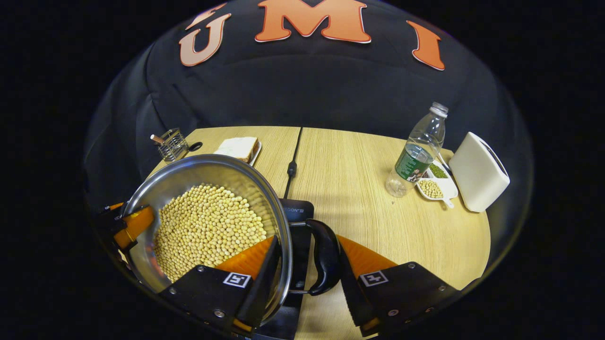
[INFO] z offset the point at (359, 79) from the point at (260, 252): 9.7 inches.
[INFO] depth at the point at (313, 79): 14.9 inches.
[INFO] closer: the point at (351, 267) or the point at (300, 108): The point at (351, 267).
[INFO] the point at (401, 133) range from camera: 19.2 inches.
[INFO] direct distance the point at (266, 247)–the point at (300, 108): 19.1 inches.
